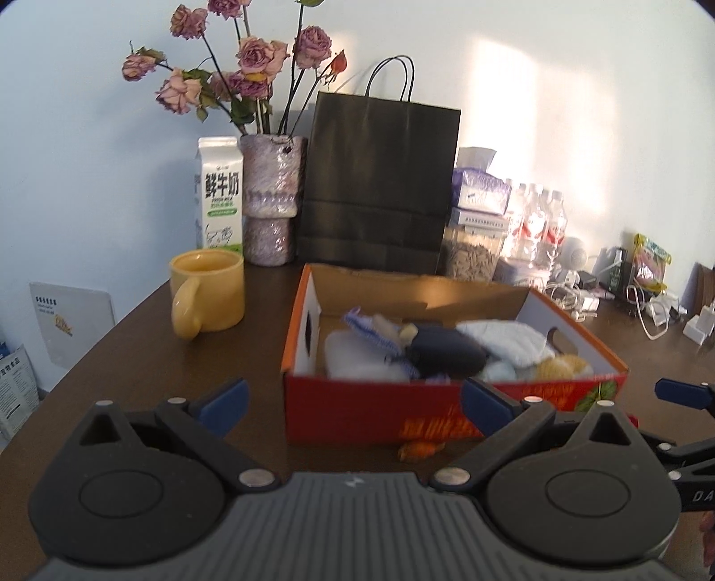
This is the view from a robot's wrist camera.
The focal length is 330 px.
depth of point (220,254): 422 mm
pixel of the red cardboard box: (380,416)
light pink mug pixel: not in view
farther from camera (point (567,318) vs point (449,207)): point (449,207)
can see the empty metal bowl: N
